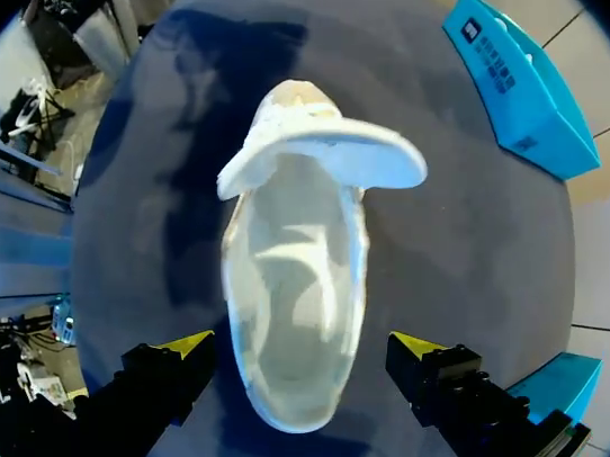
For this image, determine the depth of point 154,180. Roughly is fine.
About 9 in.
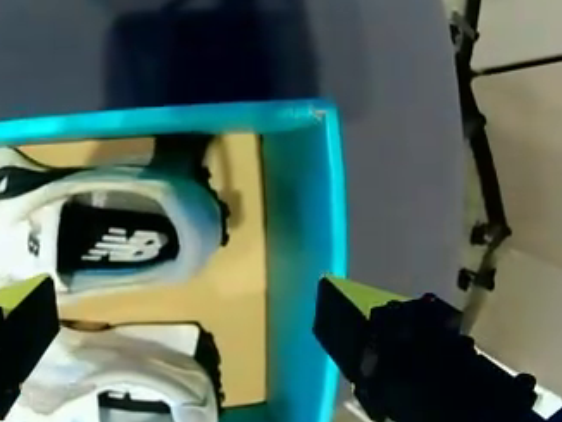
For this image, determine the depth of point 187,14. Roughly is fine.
About 11 in.
